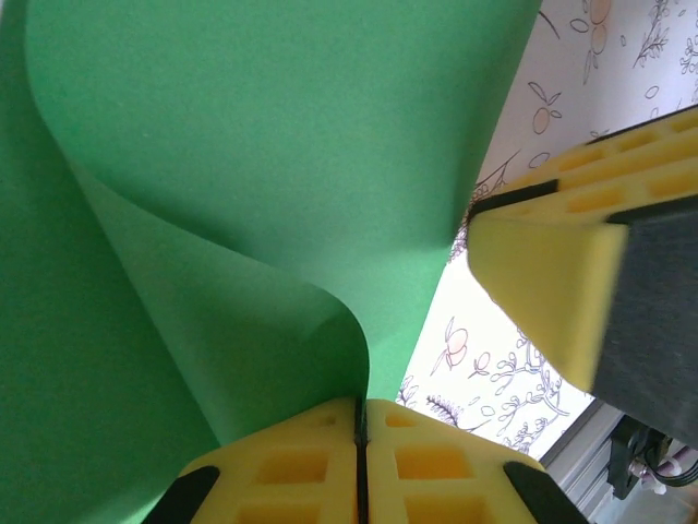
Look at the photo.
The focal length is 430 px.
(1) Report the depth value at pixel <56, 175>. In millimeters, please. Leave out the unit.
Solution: 60
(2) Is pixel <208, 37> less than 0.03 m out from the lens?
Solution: nope
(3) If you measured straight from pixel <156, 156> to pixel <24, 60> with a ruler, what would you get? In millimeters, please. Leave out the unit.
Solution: 19
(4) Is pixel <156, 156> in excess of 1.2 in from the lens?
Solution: yep
